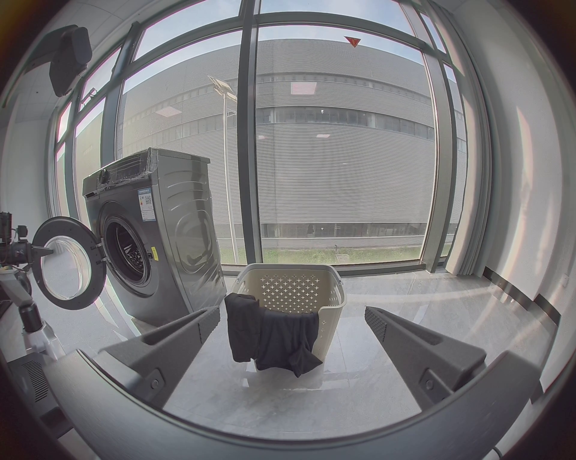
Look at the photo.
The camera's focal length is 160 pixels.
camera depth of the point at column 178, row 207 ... 20.6 in.
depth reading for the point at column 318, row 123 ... 34.3 in.
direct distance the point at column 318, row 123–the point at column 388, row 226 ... 35.9 in.
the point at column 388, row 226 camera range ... 42.9 in.
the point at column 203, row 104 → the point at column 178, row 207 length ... 35.3 in.
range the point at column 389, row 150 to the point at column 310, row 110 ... 24.1 in.
